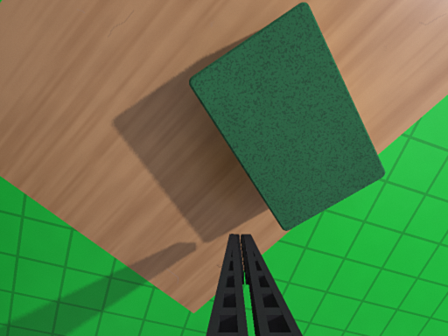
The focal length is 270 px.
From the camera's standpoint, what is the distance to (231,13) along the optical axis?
14.2 centimetres

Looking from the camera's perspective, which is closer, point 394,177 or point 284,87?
point 284,87

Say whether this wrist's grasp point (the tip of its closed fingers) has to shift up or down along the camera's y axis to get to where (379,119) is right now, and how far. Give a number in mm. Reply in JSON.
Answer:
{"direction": "up", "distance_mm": 70}

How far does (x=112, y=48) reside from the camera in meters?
0.144

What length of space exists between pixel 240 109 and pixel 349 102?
0.169 feet

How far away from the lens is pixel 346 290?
20.2 centimetres

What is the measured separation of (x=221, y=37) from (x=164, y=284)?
0.166 m

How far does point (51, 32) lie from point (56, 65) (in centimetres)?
1.6

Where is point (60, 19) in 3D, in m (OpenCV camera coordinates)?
(-0.084, -0.076, 0.139)

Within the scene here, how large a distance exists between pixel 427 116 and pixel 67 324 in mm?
283

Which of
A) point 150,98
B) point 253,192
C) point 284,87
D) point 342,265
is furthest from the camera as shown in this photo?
point 342,265

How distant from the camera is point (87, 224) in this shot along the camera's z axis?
175 mm

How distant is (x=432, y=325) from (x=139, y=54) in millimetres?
294

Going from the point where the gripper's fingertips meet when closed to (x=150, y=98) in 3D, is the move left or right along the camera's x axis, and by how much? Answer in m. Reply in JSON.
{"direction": "left", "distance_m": 0.051}

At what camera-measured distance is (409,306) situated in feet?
0.690

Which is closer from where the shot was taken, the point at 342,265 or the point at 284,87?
the point at 284,87

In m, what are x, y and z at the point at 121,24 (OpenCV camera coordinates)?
(-0.054, -0.075, 0.141)

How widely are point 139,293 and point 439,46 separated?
0.245m

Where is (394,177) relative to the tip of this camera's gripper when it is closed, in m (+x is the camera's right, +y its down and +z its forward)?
(0.101, -0.035, 0.019)

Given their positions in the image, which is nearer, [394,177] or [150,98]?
[150,98]

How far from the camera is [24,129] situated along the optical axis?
15.5 centimetres

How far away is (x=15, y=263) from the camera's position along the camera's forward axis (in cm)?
18.2

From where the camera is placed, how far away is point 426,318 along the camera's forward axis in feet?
0.706

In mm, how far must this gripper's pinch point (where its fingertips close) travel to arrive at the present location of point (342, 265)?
91

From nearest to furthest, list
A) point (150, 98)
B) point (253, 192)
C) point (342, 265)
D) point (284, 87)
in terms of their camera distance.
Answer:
point (284, 87), point (150, 98), point (253, 192), point (342, 265)

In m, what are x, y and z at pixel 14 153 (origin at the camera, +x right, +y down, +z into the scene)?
(-0.123, -0.008, 0.159)

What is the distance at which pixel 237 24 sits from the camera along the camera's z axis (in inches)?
5.66
